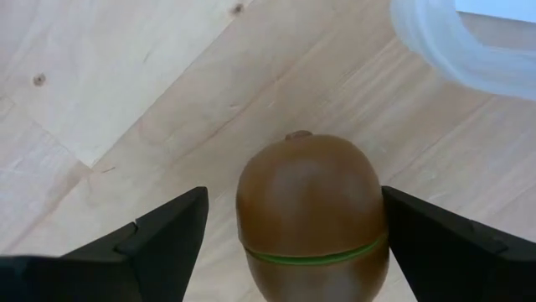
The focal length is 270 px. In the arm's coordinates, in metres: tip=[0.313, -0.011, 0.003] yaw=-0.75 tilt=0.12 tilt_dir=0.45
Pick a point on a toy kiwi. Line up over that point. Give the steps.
Toy kiwi: at (313, 223)
Where the gripper would land: (295, 200)
Gap right in the image ≈ 0.002 m
Gap up in the image ≈ 0.004 m
Image right, in the arm's axes = (cos(yaw), sin(yaw)) = (cos(-0.75), sin(-0.75)) = (0.732, -0.682)
Image up, in the arm's axes = (-sin(yaw), cos(yaw)) = (0.682, 0.732)
Move = gap right × image right + gap up × image up = 0.002 × (0.732, -0.682) + 0.004 × (0.682, 0.732) = (0.004, 0.002) m
New position = tip + move = (0.313, -0.011) + (0.004, 0.002) = (0.317, -0.009) m
Distance to move = √(0.004² + 0.002²) = 0.004 m
Lined up already (within 0.02 m)? 0.004 < 0.02, so yes
